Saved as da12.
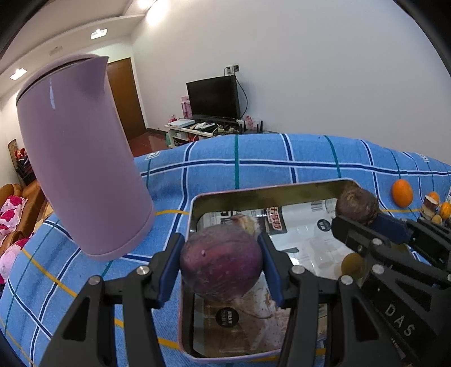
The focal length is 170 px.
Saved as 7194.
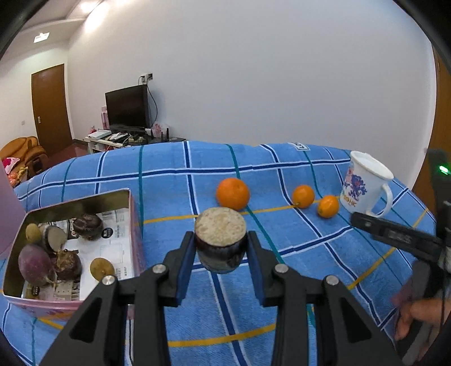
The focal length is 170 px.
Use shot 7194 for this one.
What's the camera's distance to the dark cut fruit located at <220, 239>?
10.4 cm
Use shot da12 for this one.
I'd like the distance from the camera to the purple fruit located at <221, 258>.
8.3 cm
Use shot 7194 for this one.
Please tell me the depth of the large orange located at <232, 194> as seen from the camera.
23.4 cm
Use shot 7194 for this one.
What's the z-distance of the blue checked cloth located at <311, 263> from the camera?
17.4 cm
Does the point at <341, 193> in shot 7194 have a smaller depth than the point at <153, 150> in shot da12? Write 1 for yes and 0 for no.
1
